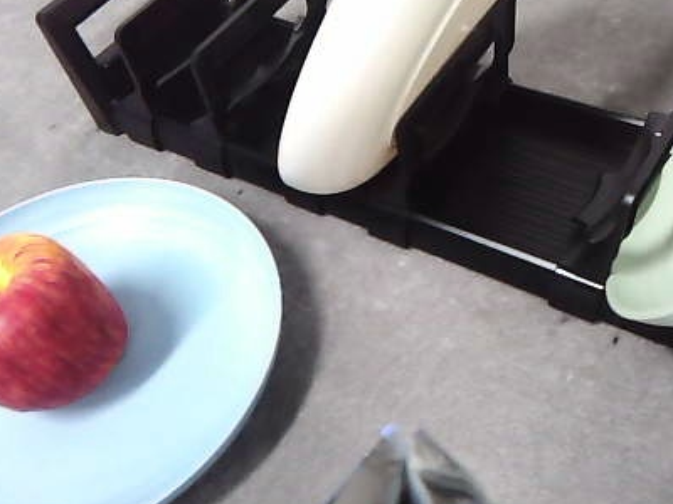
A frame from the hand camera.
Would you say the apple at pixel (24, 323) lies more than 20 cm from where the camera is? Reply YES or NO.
YES
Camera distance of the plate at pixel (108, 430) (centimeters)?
about 34.2 cm
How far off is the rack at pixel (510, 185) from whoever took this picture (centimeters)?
about 38.8 cm
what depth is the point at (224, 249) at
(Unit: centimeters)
about 38.8 cm
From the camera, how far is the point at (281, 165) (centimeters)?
about 31.1 cm
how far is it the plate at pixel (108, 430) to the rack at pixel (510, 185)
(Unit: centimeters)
about 22.6 cm
